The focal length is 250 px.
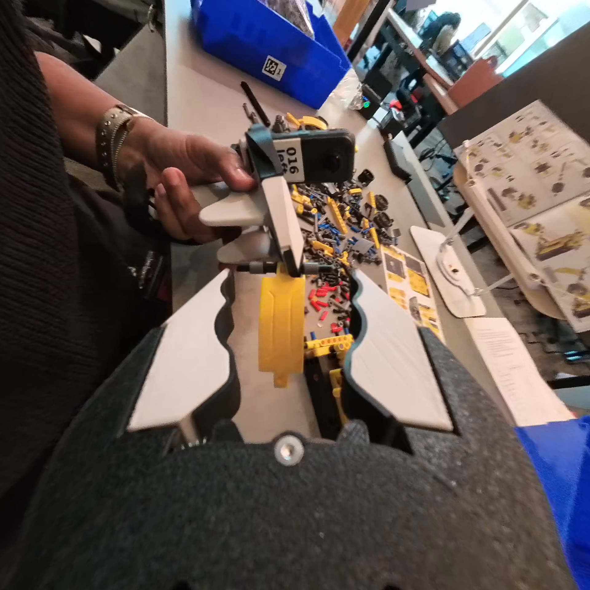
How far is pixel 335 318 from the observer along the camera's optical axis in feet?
1.07

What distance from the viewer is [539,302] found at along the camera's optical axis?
381 mm

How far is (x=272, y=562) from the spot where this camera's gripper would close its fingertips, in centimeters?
12.7

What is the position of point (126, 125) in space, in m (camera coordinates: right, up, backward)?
(-0.143, 0.144, -0.210)

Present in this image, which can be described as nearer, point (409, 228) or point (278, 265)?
point (278, 265)

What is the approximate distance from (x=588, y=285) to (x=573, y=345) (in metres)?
4.43

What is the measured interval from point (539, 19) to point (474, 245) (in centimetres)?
521.9

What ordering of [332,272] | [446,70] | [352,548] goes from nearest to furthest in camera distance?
[352,548] < [332,272] < [446,70]

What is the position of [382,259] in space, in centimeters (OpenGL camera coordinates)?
(15.8, 6.3, -44.6)

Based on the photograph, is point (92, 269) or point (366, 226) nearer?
point (92, 269)

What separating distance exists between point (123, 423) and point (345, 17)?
3.565 ft

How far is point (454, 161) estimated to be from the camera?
12.708 ft

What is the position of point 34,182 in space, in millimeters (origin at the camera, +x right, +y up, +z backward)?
(-173, 75, -165)

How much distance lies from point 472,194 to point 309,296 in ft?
1.22

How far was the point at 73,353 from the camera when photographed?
0.627 ft

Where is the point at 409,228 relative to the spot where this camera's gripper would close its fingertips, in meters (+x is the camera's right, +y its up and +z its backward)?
(0.261, 0.138, -0.413)

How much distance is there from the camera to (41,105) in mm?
172

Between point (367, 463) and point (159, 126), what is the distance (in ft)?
0.87

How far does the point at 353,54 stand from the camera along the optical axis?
4.748 feet

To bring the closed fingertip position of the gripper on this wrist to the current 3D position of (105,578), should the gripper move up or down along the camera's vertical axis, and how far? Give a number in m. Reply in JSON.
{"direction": "down", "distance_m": 0.057}

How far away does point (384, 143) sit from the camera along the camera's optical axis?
708 millimetres

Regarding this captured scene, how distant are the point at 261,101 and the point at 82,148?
1.184 feet

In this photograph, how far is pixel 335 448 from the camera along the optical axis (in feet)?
0.17

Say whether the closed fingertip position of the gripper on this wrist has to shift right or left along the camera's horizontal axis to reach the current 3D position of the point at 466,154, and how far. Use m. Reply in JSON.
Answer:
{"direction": "right", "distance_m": 0.318}

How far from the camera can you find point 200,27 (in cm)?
41.1

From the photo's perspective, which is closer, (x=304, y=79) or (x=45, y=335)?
(x=45, y=335)

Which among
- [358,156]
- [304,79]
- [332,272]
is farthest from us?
[358,156]
